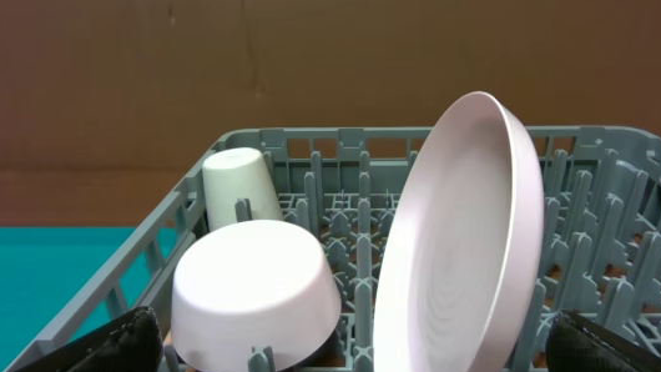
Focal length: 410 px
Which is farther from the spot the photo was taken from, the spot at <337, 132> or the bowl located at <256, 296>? The spot at <337, 132>.
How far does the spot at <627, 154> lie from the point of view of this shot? About 44.7 cm.
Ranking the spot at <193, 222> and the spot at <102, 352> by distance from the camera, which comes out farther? The spot at <193, 222>.
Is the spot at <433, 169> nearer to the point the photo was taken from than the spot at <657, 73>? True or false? True.
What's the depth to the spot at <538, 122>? About 57.6 cm.
